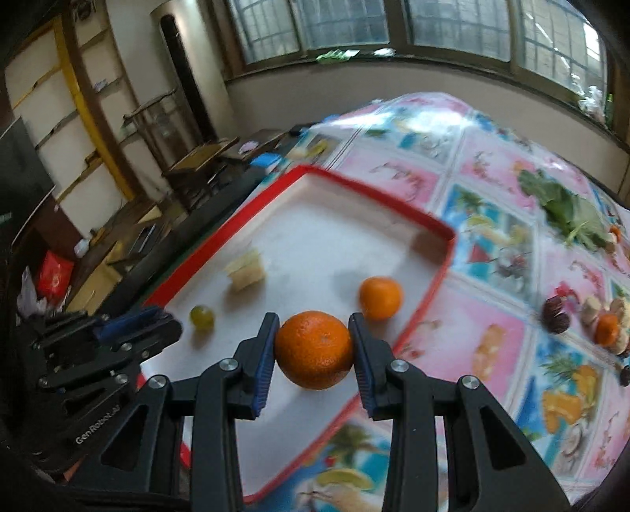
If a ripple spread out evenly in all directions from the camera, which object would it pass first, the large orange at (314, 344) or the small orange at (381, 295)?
The large orange
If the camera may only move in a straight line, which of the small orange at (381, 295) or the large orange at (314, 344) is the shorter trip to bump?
The large orange
